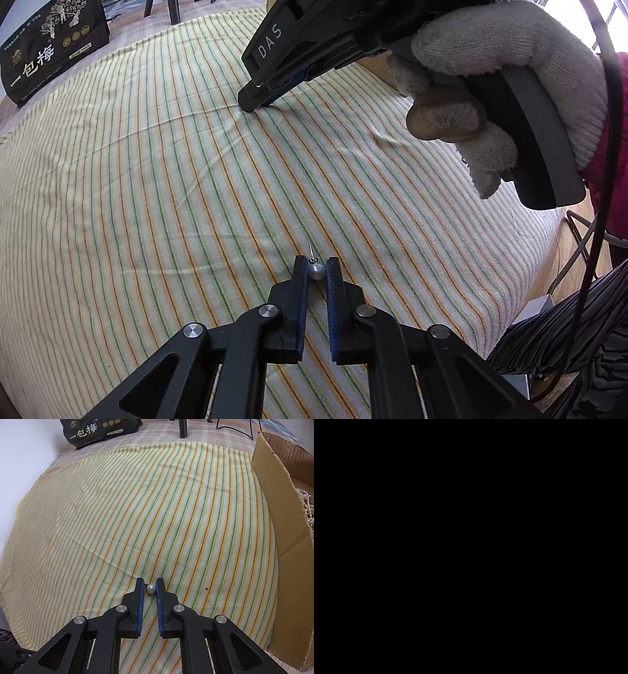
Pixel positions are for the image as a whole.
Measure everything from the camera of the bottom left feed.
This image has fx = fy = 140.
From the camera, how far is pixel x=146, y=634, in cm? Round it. I'd estimate 11 cm.
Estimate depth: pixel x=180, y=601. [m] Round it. Estimated at 0.11 m.
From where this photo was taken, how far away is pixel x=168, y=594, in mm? Pixel x=168, y=594 sits about 97 mm away.
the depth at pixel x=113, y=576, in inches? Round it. Roughly 5 in from the viewpoint.
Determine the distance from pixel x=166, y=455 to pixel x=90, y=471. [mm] Around 149 mm.
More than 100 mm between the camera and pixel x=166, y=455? yes
